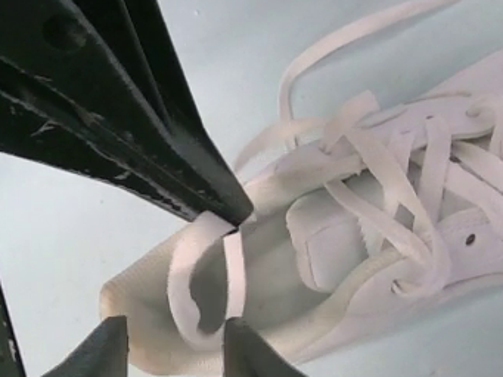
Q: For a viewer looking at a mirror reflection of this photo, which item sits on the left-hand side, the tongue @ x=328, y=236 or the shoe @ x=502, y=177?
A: the shoe
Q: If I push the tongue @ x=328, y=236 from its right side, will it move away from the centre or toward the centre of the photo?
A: toward the centre
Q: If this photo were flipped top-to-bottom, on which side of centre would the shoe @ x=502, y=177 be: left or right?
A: right
